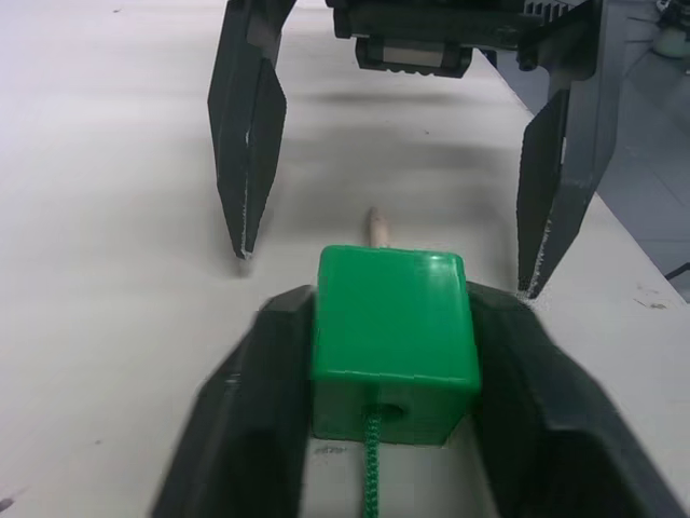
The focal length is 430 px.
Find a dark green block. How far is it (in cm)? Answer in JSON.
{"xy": [392, 325], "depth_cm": 7.6}
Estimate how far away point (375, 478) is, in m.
0.08
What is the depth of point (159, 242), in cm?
12.1
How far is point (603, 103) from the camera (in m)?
0.10
